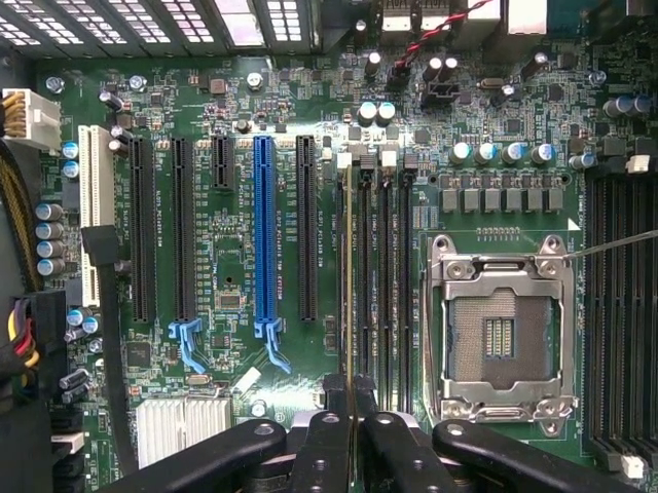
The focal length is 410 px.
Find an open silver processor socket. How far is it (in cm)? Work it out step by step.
Location: (501, 334)
Endpoints: (498, 255), (501, 421)
Span in the image = sqrt((501 - 498)^2 + (421 - 255)^2) = 166 px
True span ≈ 8.3 cm
Depth = focal length * true span / span in the image = 410 * 8.3 / 166 = 20.5 cm
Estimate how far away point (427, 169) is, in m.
0.203
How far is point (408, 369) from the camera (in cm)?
20.4
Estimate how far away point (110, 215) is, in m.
0.199
